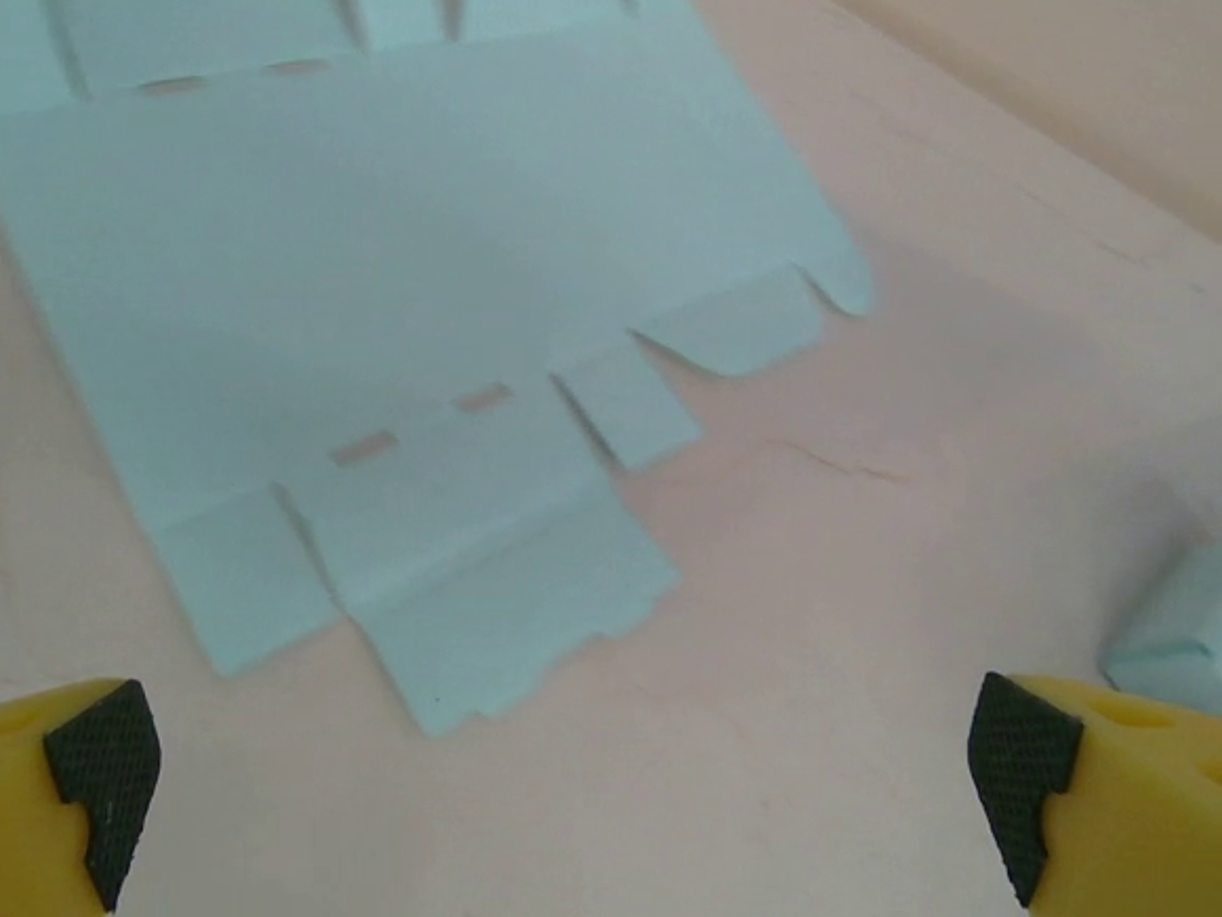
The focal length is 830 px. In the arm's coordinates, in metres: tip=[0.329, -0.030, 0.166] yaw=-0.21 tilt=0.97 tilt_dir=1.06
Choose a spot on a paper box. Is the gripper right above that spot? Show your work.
Paper box: pixel (383, 247)
Going straight down, the gripper lands at: (337, 778)
Offset right in the picture ≈ -0.003 m
Offset up in the picture ≈ 0.170 m
Picture right, in the arm's axes = (cos(yaw), sin(yaw)) = (cos(-0.21), sin(-0.21)) = (0.978, -0.208)
Picture up, in the arm's axes = (-sin(yaw), cos(yaw)) = (0.208, 0.978)
Move = offset right * picture right + offset up * picture up = -0.003 * (0.978, -0.208) + 0.170 * (0.208, 0.978) = (0.032, 0.167) m
Goal = tip + move = (0.329, -0.030) + (0.032, 0.167) = (0.361, 0.137) m
Length of the move = sqrt(0.032^2 + 0.167^2) = 0.170 m
Lined up (within 0.02 m)? 0.170 >= 0.02, so no
